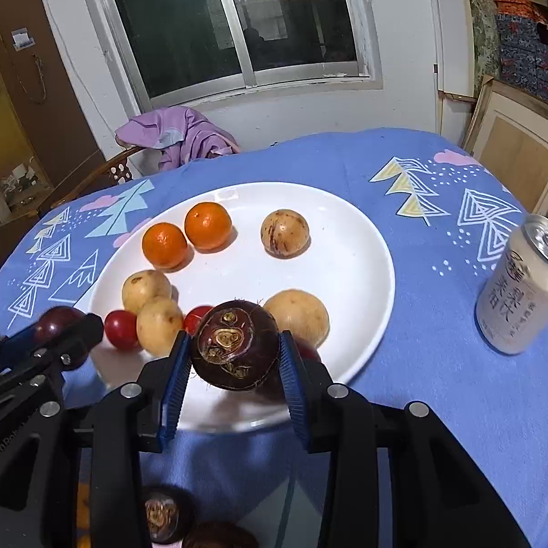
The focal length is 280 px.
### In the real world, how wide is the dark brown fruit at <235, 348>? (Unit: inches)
That'd be about 1.4 inches.

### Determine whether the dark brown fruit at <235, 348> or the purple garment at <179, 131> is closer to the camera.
The dark brown fruit is closest.

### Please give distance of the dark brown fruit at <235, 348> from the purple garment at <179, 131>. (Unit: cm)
My estimate is 94.9 centimetres.

